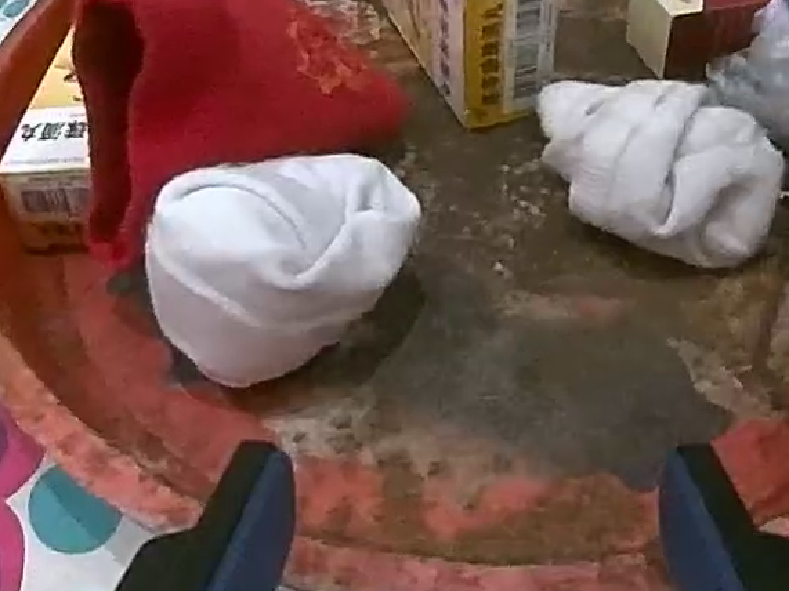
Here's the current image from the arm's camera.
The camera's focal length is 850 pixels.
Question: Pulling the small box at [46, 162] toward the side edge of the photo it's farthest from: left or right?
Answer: right

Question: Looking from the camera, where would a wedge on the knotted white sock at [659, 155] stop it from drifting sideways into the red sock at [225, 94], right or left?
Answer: left

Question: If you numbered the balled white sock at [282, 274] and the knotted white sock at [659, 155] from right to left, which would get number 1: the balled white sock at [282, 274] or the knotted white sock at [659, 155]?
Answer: the knotted white sock

